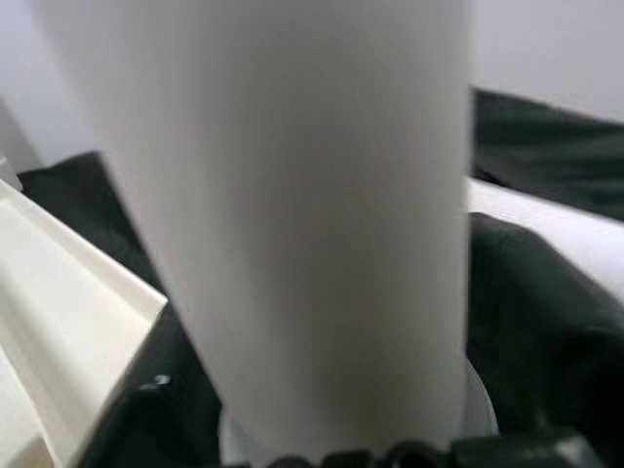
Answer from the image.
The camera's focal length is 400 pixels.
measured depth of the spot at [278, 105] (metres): 0.044
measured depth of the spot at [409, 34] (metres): 0.049
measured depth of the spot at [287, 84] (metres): 0.044
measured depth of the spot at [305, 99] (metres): 0.044
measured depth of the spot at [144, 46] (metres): 0.047
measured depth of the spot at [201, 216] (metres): 0.051
